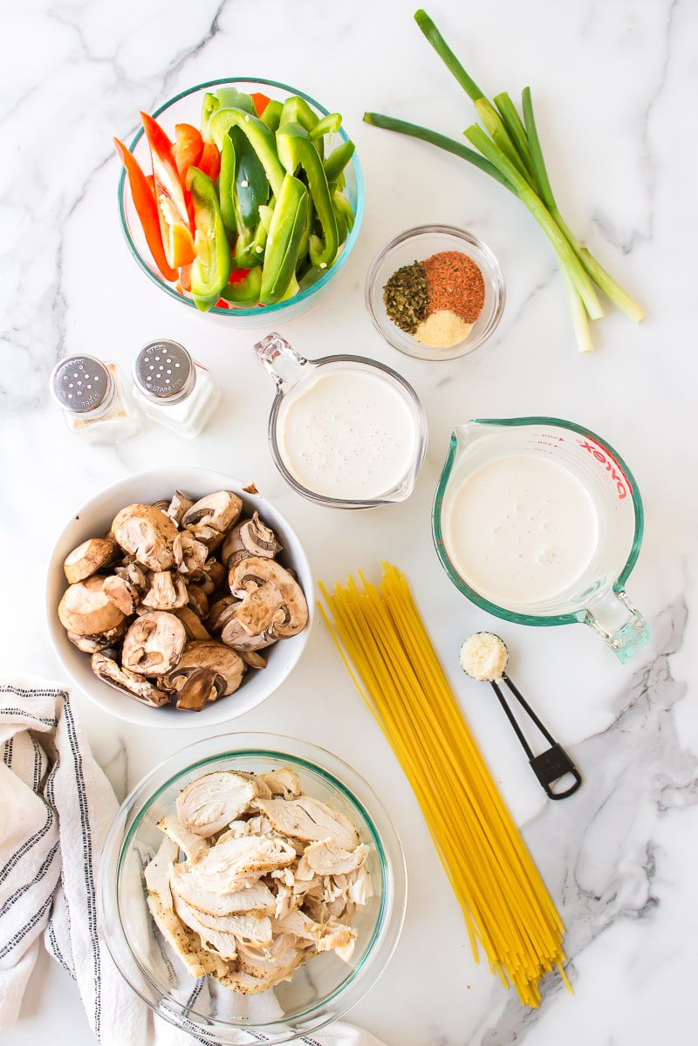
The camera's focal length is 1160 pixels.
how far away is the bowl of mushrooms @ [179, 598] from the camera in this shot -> Around 57.1 cm
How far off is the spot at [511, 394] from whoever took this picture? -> Around 67.7 cm
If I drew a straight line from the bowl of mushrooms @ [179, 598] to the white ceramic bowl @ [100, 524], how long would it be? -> Around 7.0 cm
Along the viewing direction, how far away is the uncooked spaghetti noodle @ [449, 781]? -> Around 65.2 cm
